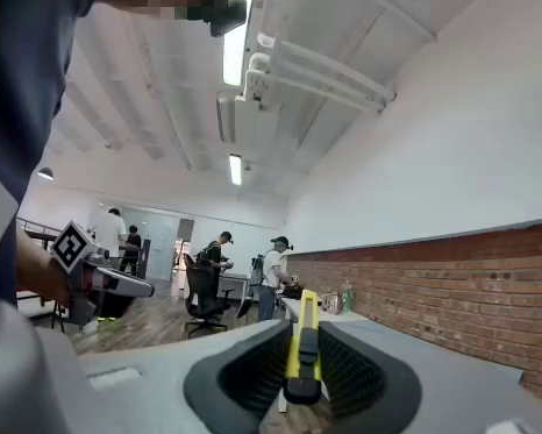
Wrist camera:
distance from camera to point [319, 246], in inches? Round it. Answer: 91
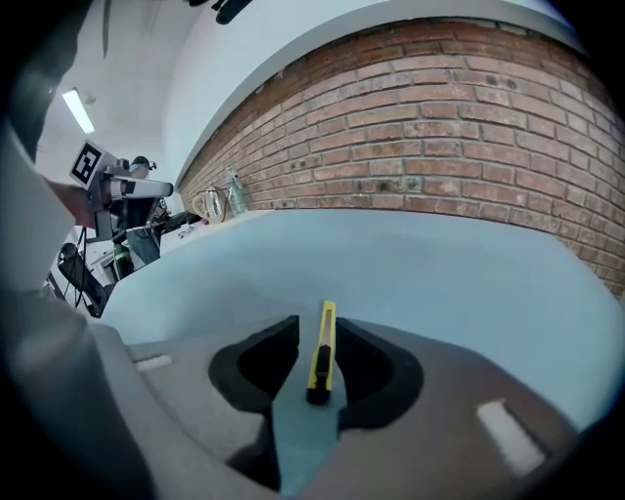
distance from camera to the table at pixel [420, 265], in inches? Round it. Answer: 8
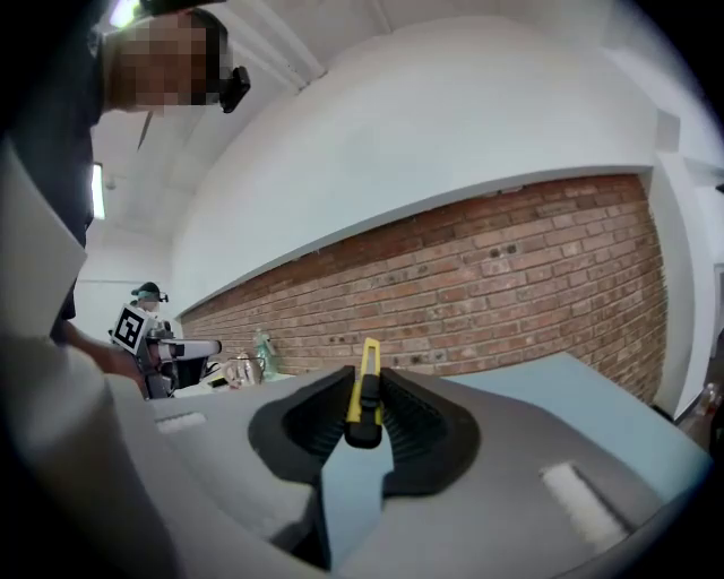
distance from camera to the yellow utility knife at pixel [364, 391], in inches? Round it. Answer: 4
